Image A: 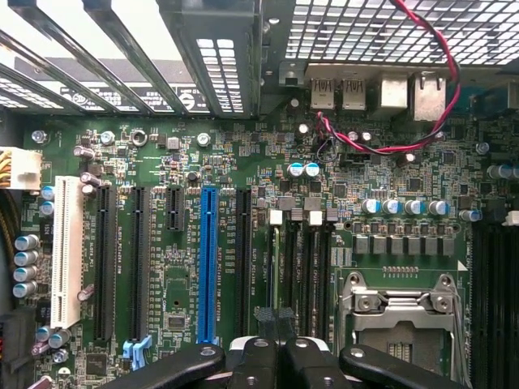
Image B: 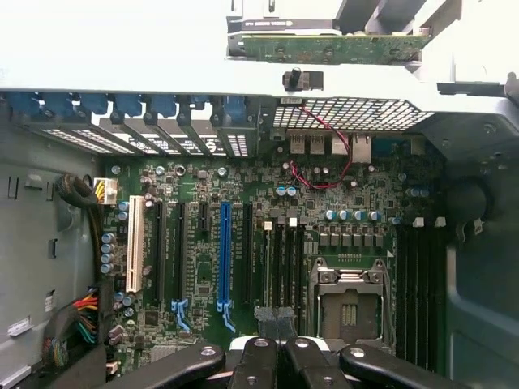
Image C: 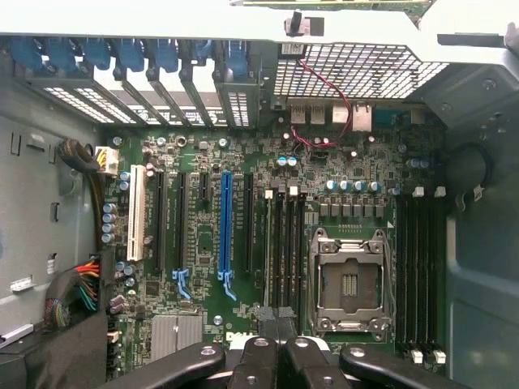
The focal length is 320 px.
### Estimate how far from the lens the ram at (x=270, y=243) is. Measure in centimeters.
29.6

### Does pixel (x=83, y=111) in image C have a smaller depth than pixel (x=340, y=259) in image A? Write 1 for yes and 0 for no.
0

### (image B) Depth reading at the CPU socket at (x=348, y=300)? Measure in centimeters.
29.3

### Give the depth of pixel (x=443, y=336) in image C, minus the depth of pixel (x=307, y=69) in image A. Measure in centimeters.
12.7

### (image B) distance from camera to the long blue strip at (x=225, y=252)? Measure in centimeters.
29.0

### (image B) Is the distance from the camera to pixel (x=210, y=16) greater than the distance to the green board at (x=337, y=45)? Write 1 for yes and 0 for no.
1

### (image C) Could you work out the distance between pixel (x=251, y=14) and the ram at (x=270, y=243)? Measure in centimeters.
19.4

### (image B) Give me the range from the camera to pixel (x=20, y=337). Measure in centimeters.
20.7

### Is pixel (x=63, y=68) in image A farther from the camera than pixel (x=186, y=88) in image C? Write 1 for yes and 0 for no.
0

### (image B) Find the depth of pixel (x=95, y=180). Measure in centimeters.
27.6

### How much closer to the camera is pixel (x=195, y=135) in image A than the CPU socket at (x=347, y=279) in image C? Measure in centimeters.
10.1

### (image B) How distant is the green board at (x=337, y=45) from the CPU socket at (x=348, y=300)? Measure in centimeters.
22.2

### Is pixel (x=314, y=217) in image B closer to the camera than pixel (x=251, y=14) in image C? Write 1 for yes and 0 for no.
0

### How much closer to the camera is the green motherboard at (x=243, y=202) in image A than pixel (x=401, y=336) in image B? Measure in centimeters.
10.6

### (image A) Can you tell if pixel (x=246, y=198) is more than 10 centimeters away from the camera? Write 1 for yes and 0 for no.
1

